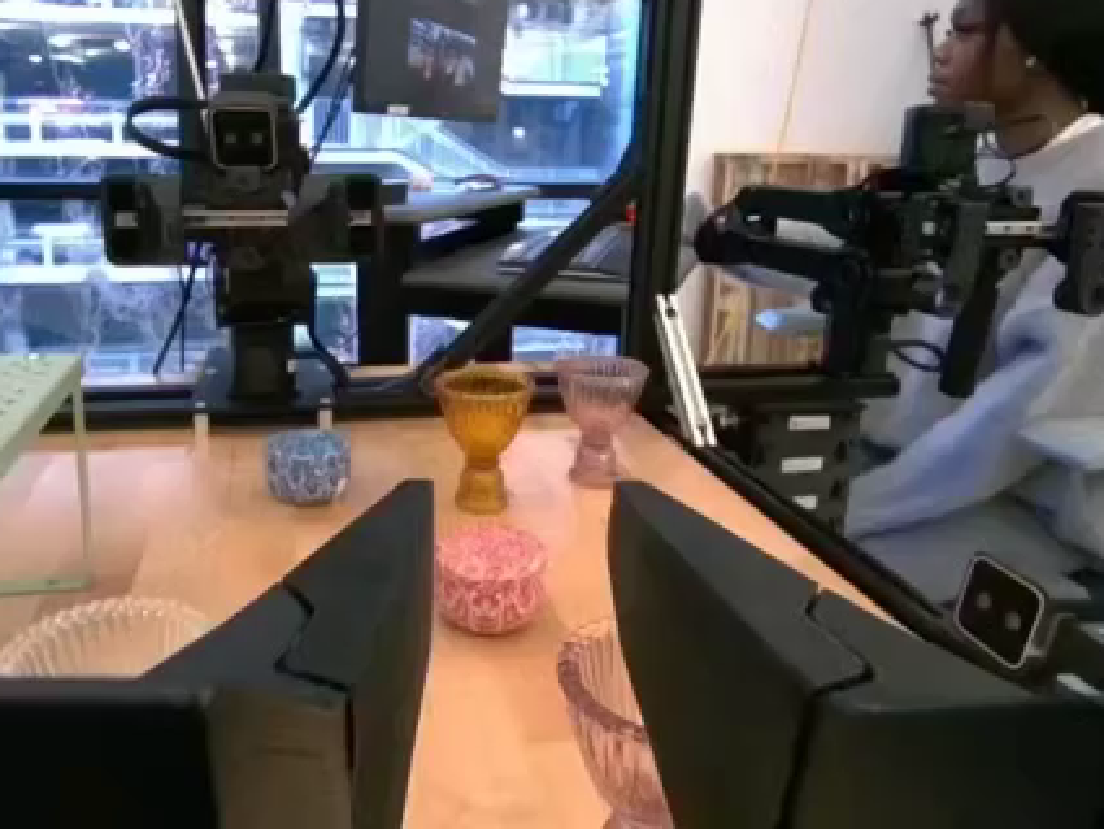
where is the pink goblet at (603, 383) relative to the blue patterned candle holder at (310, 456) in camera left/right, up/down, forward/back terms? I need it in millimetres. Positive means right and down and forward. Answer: [215, -51, 39]
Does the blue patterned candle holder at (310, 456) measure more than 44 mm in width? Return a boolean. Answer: true
